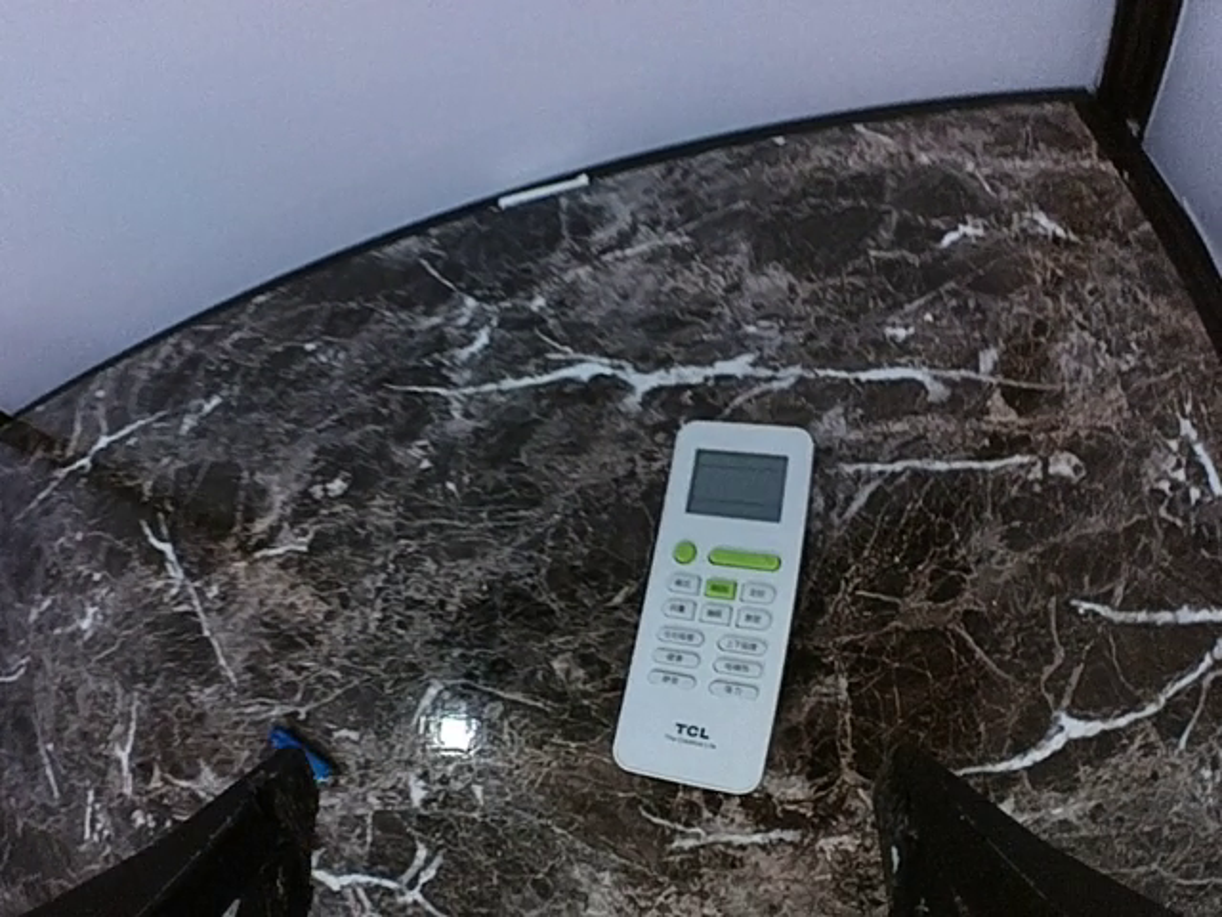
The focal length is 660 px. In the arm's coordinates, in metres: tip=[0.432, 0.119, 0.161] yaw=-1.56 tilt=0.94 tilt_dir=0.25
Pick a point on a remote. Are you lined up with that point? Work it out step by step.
Remote: at (701, 688)
Where the gripper would land if lowered straight down: (716, 769)
Gap right in the image: about -0.004 m
Gap up in the image: about 0.030 m
Image right, in the arm's axes = (cos(yaw), sin(yaw)) = (cos(-1.56), sin(-1.56)) = (0.011, -1.000)
Image up, in the arm's axes = (-sin(yaw), cos(yaw)) = (1.000, 0.011)
Move = gap right * image right + gap up * image up = -0.004 * (0.011, -1.000) + 0.030 * (1.000, 0.011) = (0.030, 0.004) m
Target = tip + move = (0.432, 0.119) + (0.030, 0.004) = (0.462, 0.123) m
Length of the move = sqrt(0.030^2 + 0.004^2) = 0.030 m
Lined up (within 0.02 m)? 0.030 >= 0.02, so no
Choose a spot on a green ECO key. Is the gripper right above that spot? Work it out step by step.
Green ECO key: at (722, 554)
Where the gripper would land if lowered straight down: (716, 769)
Gap right in the image: about 0.007 m
Gap up in the image: about 0.078 m
Image right, in the arm's axes = (cos(yaw), sin(yaw)) = (cos(-1.56), sin(-1.56)) = (0.011, -1.000)
Image up, in the arm's axes = (-sin(yaw), cos(yaw)) = (1.000, 0.011)
Move = gap right * image right + gap up * image up = 0.007 * (0.011, -1.000) + 0.078 * (1.000, 0.011) = (0.078, -0.006) m
Target = tip + move = (0.432, 0.119) + (0.078, -0.006) = (0.510, 0.113) m
Length of the move = sqrt(0.078^2 + (-0.006)^2) = 0.078 m
Lined up (within 0.02 m)? 0.078 >= 0.02, so no
